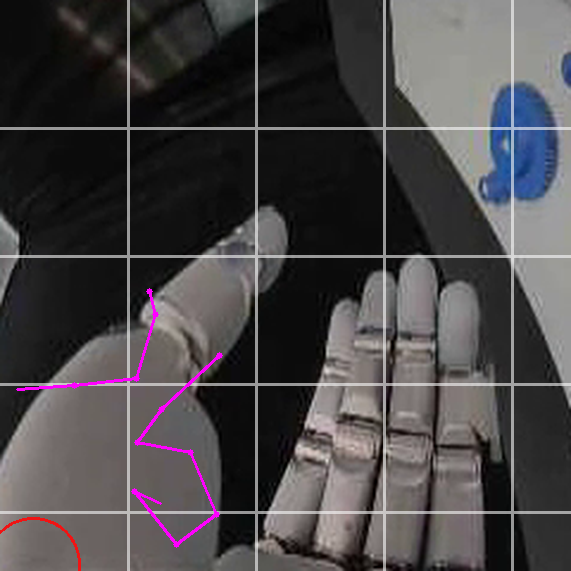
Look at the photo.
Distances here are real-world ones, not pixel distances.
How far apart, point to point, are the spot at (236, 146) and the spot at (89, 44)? 0.666 metres.
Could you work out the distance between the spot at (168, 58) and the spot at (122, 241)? 0.613 metres.
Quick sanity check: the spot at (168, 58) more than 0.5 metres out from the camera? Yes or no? Yes.
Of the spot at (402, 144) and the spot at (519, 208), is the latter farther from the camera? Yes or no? No.
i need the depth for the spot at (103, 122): 1.278 metres.
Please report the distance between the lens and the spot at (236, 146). 1.134 metres.
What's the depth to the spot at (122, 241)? 1.057 metres.
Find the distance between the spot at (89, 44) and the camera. 0.988 metres.
